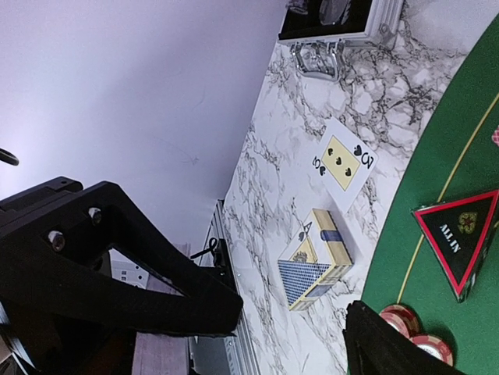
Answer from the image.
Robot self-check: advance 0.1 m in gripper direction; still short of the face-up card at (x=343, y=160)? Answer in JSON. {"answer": true}
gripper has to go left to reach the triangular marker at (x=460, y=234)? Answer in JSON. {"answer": false}
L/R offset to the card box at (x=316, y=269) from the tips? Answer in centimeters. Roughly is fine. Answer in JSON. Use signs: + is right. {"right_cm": 7}
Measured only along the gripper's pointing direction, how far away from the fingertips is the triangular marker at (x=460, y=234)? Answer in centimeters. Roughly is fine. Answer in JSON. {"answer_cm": 3}
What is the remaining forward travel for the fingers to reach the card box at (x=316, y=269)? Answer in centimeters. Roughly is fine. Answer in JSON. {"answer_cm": 11}
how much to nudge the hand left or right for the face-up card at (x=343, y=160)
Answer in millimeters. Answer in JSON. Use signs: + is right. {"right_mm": 95}
